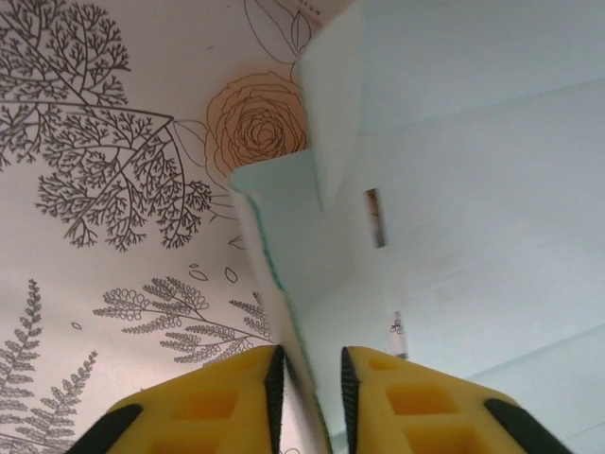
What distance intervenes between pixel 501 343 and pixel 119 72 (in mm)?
164

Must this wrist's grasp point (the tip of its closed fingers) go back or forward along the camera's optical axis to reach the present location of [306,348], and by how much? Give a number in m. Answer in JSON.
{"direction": "forward", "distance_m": 0.028}

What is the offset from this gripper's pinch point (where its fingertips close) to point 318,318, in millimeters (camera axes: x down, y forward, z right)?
(-4, 29, 2)

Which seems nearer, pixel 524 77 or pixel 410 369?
pixel 410 369

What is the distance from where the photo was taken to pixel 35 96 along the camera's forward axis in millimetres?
103

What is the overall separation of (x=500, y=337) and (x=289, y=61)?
0.13 metres

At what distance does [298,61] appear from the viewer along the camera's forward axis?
0.384ft

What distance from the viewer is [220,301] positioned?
0.12 meters

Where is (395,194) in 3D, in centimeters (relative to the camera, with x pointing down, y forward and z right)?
(-1.1, 12.3, 3.0)

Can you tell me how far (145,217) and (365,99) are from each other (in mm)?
78

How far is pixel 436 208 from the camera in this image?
0.416ft

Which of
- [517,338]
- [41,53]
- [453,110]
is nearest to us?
[41,53]

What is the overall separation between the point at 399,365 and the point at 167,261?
3.00 inches

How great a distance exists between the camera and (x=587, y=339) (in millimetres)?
154

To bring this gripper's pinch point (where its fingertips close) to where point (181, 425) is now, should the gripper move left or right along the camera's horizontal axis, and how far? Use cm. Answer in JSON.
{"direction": "left", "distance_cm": 2.2}

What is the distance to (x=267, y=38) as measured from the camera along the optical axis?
0.375 ft

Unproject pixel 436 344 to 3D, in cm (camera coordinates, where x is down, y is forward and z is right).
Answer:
(4.3, 13.6, 4.8)

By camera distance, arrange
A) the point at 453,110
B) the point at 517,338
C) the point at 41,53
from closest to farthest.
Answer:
1. the point at 41,53
2. the point at 453,110
3. the point at 517,338

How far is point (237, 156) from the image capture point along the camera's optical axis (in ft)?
0.38

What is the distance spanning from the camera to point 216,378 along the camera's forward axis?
0.07 meters

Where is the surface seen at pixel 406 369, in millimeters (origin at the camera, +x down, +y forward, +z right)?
(29, 75, 21)

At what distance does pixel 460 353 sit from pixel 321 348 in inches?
2.21

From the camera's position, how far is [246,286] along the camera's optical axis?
122 millimetres

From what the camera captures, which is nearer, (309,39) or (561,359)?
(309,39)

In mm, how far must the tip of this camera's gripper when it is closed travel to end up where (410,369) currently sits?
28

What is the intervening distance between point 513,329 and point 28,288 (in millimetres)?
169

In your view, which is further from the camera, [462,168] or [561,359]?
[561,359]
